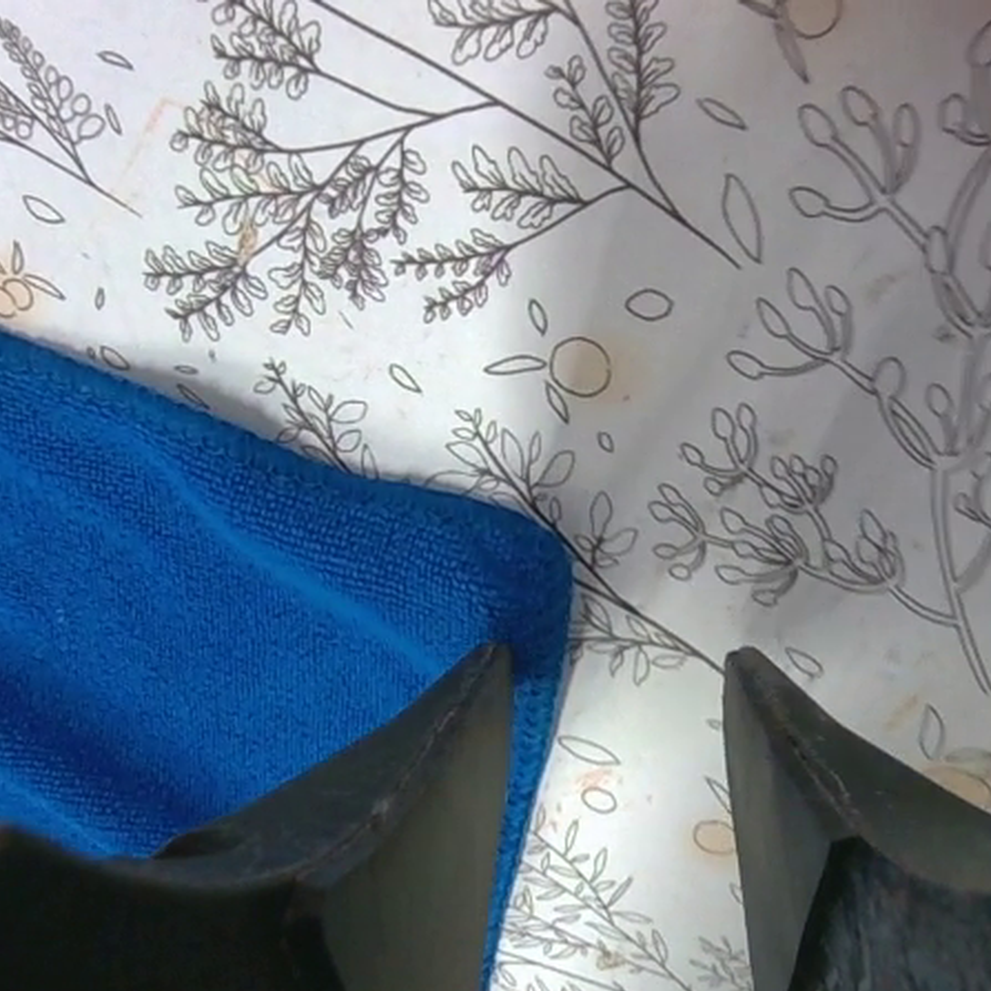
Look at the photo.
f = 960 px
- the royal blue towel seen at (54, 615) sideways distance from gripper: 107 millimeters left
- the royal blue towel seen at (54, 615) distance from viewpoint: 181 millimeters
